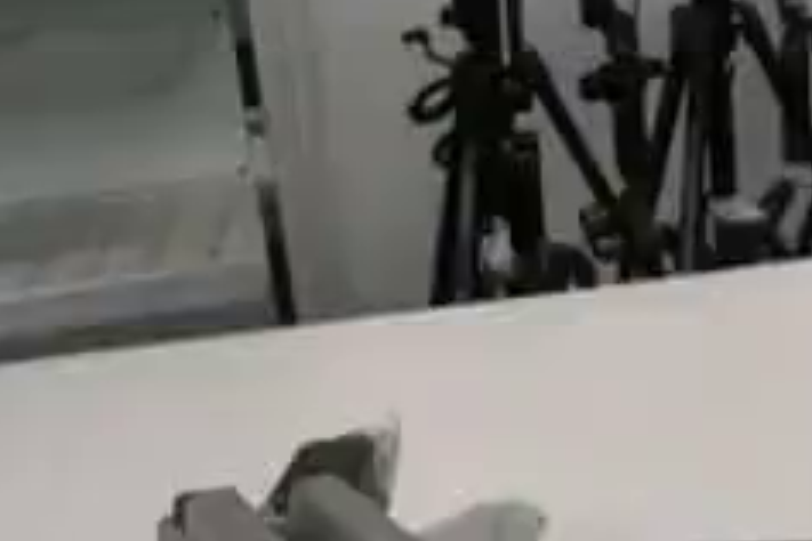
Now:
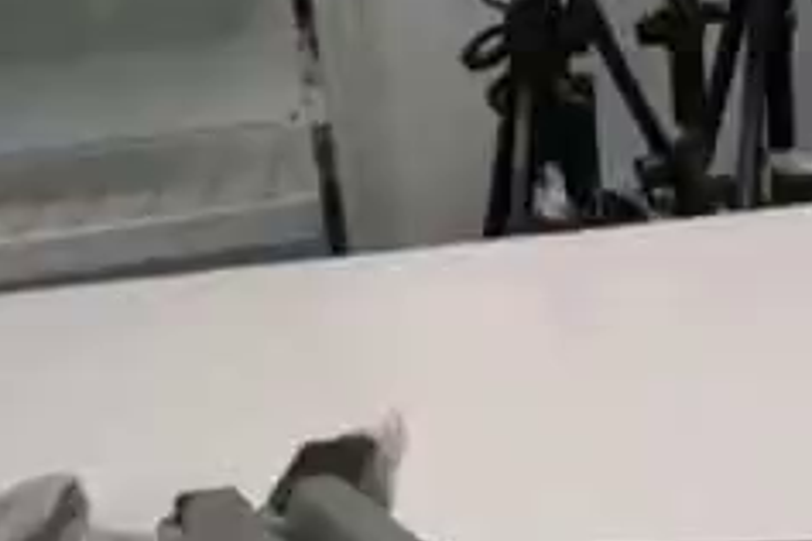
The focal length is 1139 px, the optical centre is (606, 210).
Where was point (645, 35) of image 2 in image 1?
[588, 90]
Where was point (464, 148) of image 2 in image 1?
[410, 206]
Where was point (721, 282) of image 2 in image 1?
[663, 346]
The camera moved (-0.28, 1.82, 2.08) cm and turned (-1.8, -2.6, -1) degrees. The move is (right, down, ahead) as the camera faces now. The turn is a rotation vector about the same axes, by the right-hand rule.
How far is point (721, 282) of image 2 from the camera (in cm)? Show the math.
In image 1: (663, 346)
Lens distortion: small
With the camera's turn undone = (663, 346) rotated by (1.8, 2.6, 1) degrees = (713, 312)
Shift in y = 312 - 282 = 30 px
Pixels from centre = 312 - 210 = 102 px
Depth = (focal length * move down - pixels from centre * move ahead) / shift = (1139 * 1.82 - 102 * 2.08) / 30 = (2072.98 - 212.16) / 30 = 1860.82 / 30 = 62.0 cm
